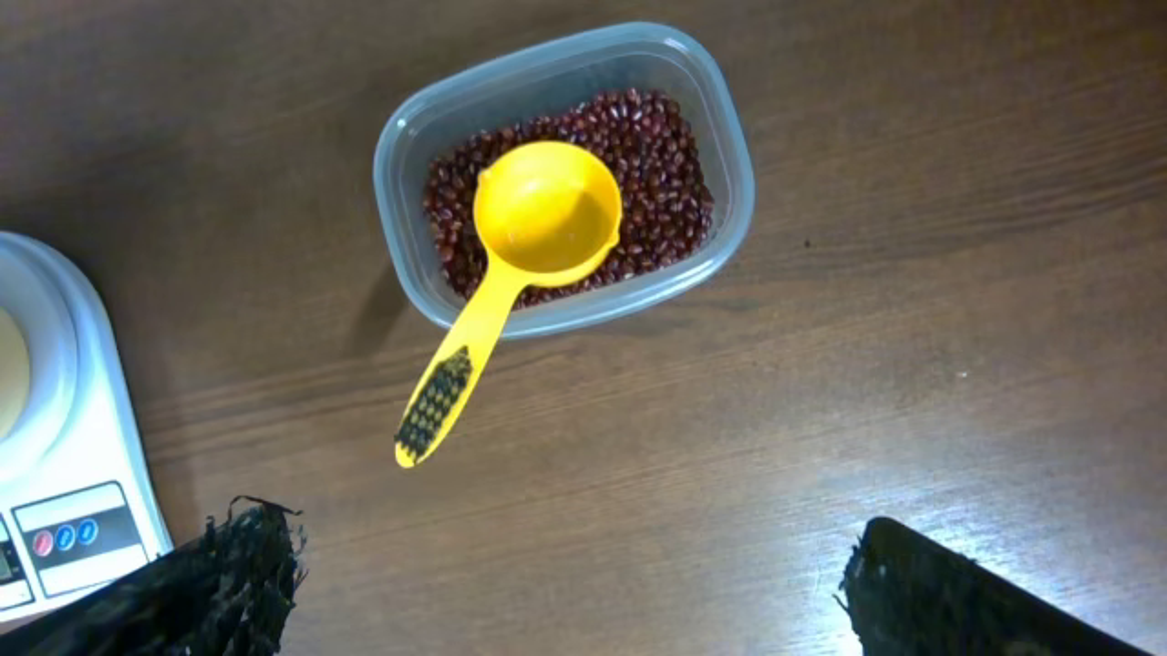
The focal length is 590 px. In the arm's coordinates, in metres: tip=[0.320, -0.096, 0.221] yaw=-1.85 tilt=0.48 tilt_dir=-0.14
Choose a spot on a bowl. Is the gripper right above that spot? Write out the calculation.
Bowl: at (533, 82)
Going straight down, the gripper lands at: (611, 412)
Error right in the image ~ -0.034 m
Error up in the image ~ 0.155 m
Image right, in the arm's axes = (cos(yaw), sin(yaw)) = (cos(-1.85), sin(-1.85)) = (-0.276, -0.961)
Image up, in the arm's axes = (-sin(yaw), cos(yaw)) = (0.961, -0.276)
Move = error right * image right + error up * image up = -0.034 * (-0.276, -0.961) + 0.155 * (0.961, -0.276) = (0.158, -0.010) m
Target = tip + move = (0.320, -0.096) + (0.158, -0.010) = (0.478, -0.106) m
Length of the move = sqrt(0.158**2 + (-0.010)**2) = 0.158 m
Lined up (within 0.02 m)? 0.158 >= 0.02, so no
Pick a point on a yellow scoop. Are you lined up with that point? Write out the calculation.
Yellow scoop: at (549, 192)
Going straight down, the gripper lands at: (611, 412)
Error right in the image ~ -0.026 m
Error up in the image ~ 0.106 m
Image right, in the arm's axes = (cos(yaw), sin(yaw)) = (cos(-1.85), sin(-1.85)) = (-0.276, -0.961)
Image up, in the arm's axes = (-sin(yaw), cos(yaw)) = (0.961, -0.276)
Move = error right * image right + error up * image up = -0.026 * (-0.276, -0.961) + 0.106 * (0.961, -0.276) = (0.109, -0.004) m
Target = tip + move = (0.320, -0.096) + (0.109, -0.004) = (0.429, -0.100) m
Length of the move = sqrt(0.109**2 + (-0.004)**2) = 0.109 m
Lined up (within 0.02 m)? 0.109 >= 0.02, so no
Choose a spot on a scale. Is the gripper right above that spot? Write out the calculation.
Scale: at (82, 529)
Going straight down, the gripper lands at: (611, 412)
Error right in the image ~ -0.297 m
Error up in the image ~ -0.068 m
Image right, in the arm's axes = (cos(yaw), sin(yaw)) = (cos(-1.85), sin(-1.85)) = (-0.276, -0.961)
Image up, in the arm's axes = (-sin(yaw), cos(yaw)) = (0.961, -0.276)
Move = error right * image right + error up * image up = -0.297 * (-0.276, -0.961) + (-0.068) * (0.961, -0.276) = (0.017, 0.304) m
Target = tip + move = (0.320, -0.096) + (0.017, 0.304) = (0.337, 0.208) m
Length of the move = sqrt(0.017**2 + 0.304**2) = 0.304 m
Lined up (within 0.02 m)? 0.304 >= 0.02, so no
